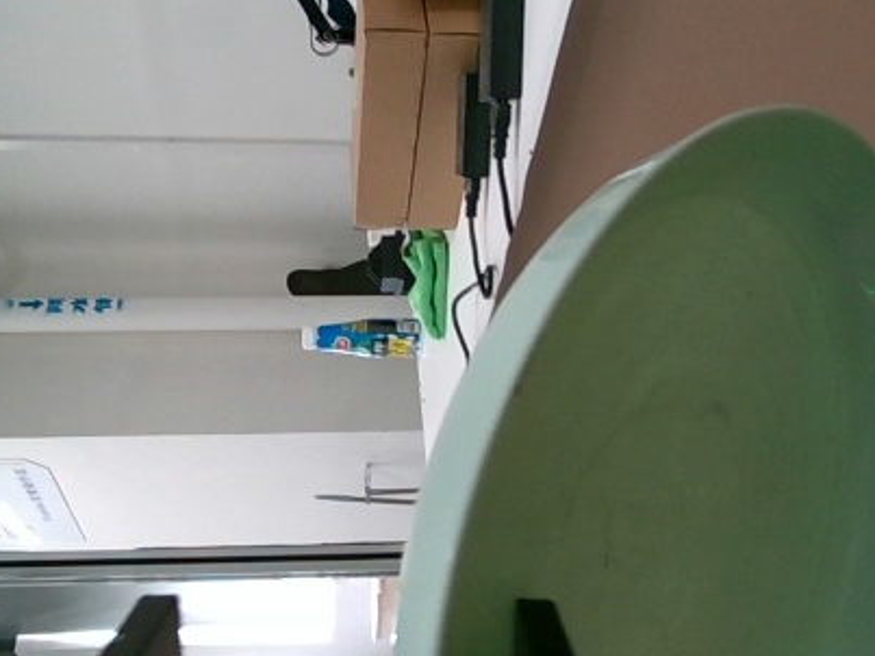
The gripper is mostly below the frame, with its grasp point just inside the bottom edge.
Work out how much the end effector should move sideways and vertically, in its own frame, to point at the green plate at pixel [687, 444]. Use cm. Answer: right 7.3 cm, then up 3.3 cm
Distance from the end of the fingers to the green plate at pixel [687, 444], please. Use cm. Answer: 8.4 cm
